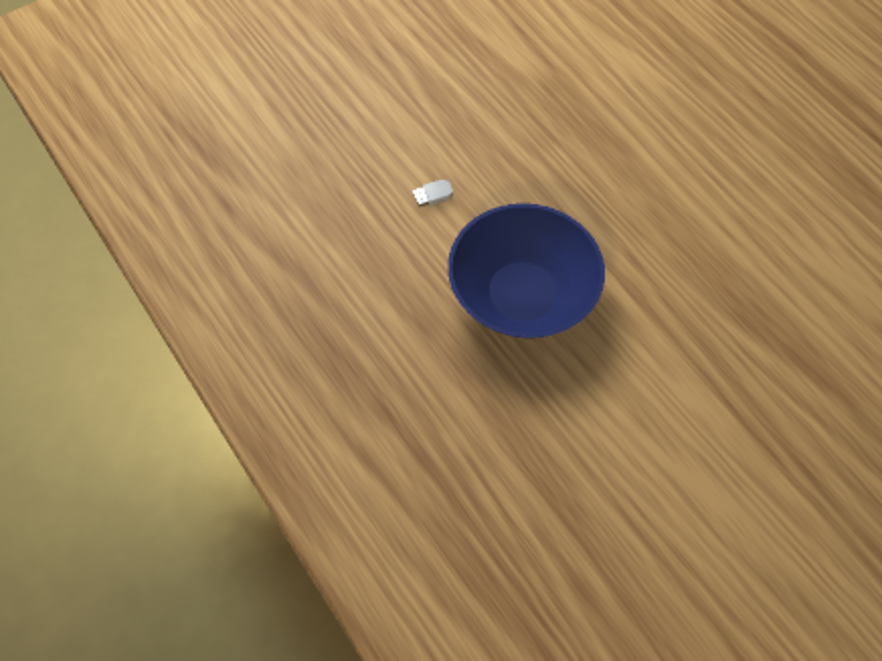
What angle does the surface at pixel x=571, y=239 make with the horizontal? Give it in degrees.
54
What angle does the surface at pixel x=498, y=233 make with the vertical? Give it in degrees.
41
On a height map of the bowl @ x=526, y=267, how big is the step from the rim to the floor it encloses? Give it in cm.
4.1
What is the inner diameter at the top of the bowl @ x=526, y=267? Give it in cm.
13.3
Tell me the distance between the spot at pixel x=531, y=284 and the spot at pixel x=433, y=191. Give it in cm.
13.8
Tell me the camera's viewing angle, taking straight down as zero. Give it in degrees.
28
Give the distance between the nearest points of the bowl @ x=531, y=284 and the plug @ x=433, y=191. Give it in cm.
6.6
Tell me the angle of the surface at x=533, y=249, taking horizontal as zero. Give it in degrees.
43
